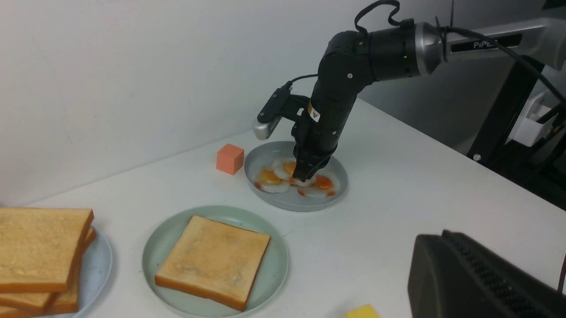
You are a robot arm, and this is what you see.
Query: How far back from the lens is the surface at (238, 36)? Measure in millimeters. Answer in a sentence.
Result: The depth of the surface at (238, 36) is 677 mm.
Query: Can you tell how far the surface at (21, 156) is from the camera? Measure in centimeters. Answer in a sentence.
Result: The camera is separated from the surface at (21, 156) by 53.3 cm.
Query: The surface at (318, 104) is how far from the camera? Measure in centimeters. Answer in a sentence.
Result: Relative to the camera, the surface at (318, 104) sits at a depth of 51.0 cm.
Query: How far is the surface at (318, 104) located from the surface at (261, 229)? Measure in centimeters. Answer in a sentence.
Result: From the surface at (318, 104) to the surface at (261, 229) it is 21.0 cm.
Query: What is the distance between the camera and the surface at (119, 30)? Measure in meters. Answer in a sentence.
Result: The z-distance from the camera to the surface at (119, 30) is 0.537 m.
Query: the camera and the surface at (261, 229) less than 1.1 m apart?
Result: Yes.
